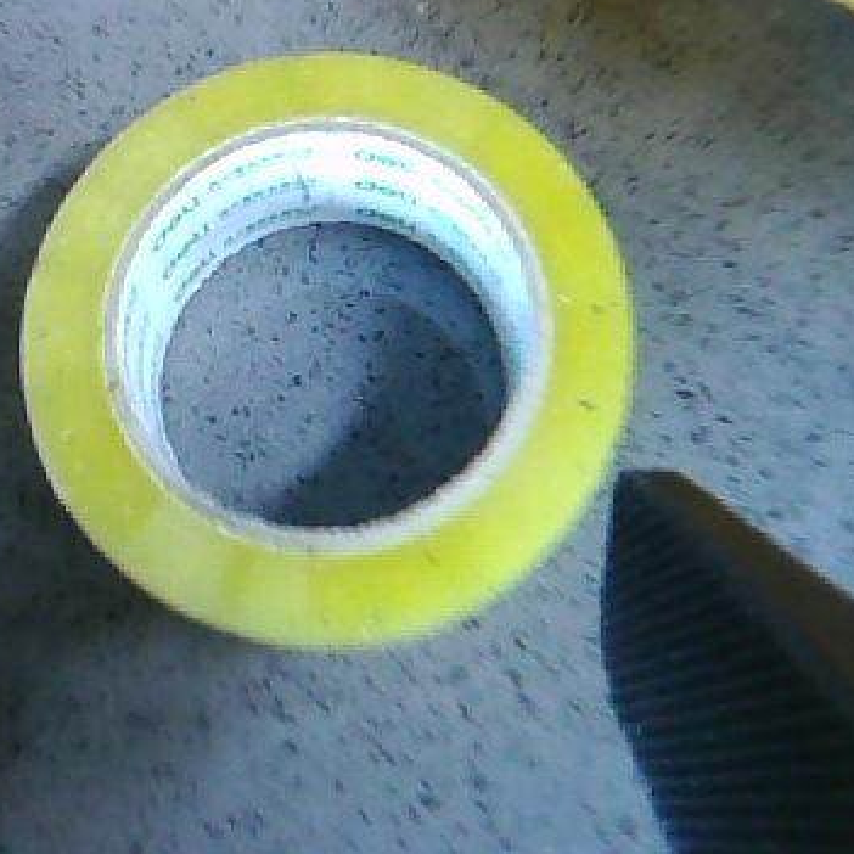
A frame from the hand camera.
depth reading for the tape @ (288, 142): 237 millimetres
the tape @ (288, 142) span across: 112 millimetres
